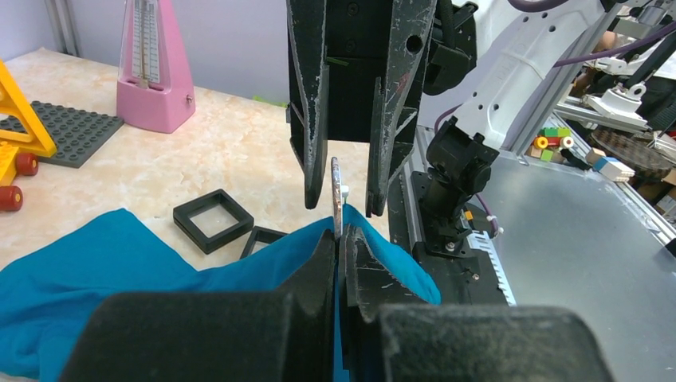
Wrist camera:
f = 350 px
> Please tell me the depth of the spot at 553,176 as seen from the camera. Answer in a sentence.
The depth of the spot at 553,176 is 78.5 cm.
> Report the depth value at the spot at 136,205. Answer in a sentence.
The image puts the spot at 136,205 at a depth of 42.9 cm.
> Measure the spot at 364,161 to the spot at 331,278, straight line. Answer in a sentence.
Going straight from the spot at 364,161 to the spot at 331,278 covers 55.2 cm.
